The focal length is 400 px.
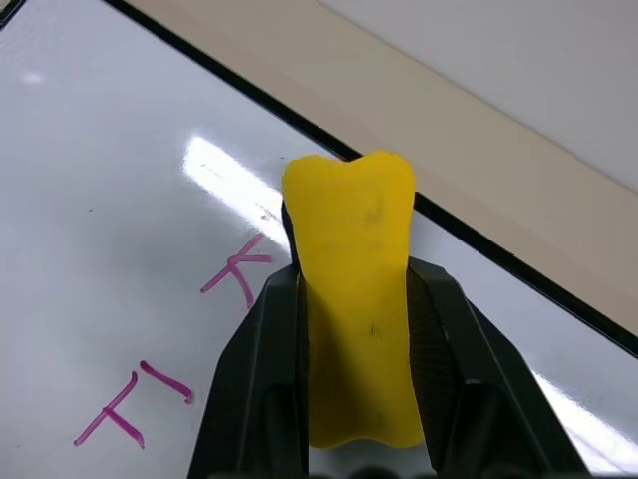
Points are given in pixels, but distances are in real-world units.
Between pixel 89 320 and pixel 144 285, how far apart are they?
2.1cm

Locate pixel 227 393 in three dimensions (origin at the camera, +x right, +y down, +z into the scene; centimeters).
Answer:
(-1.3, 2.4, 6.2)

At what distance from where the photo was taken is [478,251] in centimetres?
12.2

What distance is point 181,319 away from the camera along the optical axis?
126 millimetres

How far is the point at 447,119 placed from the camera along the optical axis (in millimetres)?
136

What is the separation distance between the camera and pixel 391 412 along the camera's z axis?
9.0 centimetres

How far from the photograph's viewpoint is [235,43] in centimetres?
14.5

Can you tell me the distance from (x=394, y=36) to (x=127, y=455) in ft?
0.554

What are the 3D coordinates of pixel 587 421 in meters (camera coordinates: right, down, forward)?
(0.076, 0.051, 0.108)

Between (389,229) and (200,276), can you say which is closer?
(389,229)

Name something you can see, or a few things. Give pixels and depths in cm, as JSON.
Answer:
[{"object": "yellow eraser", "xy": [354, 300], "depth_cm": 9.1}]

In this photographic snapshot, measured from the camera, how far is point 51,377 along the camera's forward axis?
12.6 cm

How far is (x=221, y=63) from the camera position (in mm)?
144

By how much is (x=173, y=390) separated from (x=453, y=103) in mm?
134

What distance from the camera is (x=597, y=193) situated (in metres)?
0.126

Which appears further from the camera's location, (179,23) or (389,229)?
(179,23)

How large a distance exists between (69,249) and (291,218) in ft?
0.290
